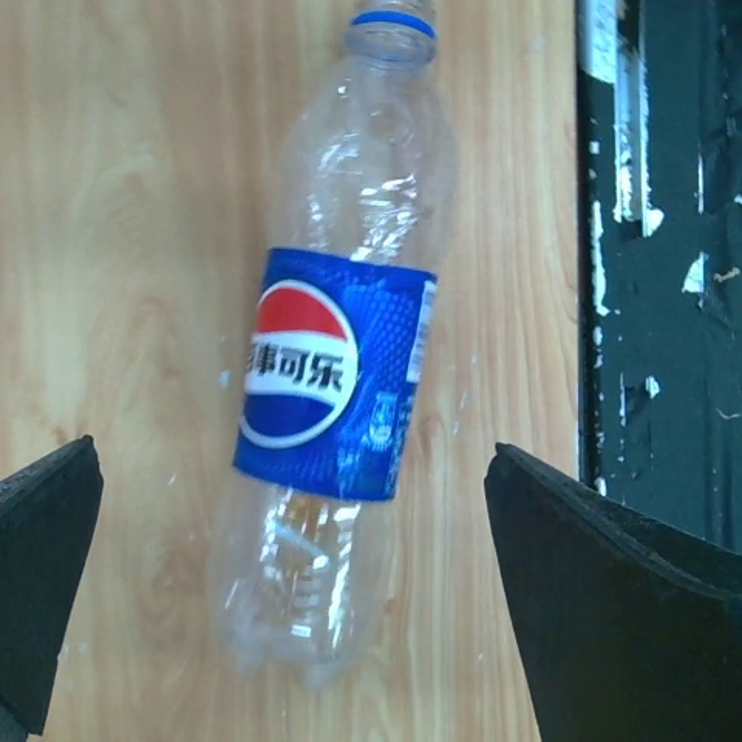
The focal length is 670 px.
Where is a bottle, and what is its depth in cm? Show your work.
Location: (362, 189)
Opposite edges: (256, 326), (422, 353)
Apparent size = √((422 - 256)² + (353 - 326)²) = 168 px
Actual size ≈ 5.4 cm
Depth = focal length × actual size / apparent size = 670 × 5.4 / 168 = 21.5 cm
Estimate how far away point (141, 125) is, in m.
0.263
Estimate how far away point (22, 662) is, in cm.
10.8
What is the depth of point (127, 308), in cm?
26.8
